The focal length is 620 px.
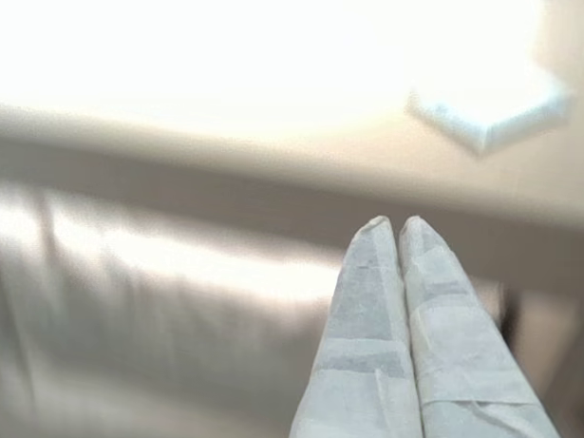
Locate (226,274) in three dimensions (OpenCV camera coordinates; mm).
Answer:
(-86, 76, 849)

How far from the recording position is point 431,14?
2.347 ft

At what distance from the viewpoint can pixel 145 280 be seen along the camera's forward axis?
0.861 meters

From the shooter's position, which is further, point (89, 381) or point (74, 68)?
point (89, 381)

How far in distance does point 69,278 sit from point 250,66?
0.449m

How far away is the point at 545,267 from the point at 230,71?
33.3cm

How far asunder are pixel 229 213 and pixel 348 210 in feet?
0.348

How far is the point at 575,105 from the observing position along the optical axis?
0.575 meters

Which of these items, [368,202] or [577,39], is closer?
[368,202]

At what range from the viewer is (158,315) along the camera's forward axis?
34.22 inches

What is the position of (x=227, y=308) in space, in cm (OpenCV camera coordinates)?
(-8.3, 12.0, 83.3)

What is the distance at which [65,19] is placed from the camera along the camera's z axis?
67.5cm

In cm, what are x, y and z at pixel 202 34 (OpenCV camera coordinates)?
(-8.7, -18.3, 65.9)

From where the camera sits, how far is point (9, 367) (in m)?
0.945

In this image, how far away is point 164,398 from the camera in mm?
906

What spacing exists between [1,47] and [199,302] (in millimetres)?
378

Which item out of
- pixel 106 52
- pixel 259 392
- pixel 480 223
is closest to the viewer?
pixel 480 223

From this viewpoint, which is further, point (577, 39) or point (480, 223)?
point (577, 39)

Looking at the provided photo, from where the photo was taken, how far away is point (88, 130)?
53.8 cm

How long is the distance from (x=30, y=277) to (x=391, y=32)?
590mm

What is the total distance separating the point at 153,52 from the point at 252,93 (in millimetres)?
120

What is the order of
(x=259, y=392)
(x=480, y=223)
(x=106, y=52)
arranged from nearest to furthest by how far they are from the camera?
(x=480, y=223), (x=106, y=52), (x=259, y=392)

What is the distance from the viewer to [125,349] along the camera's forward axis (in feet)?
2.967
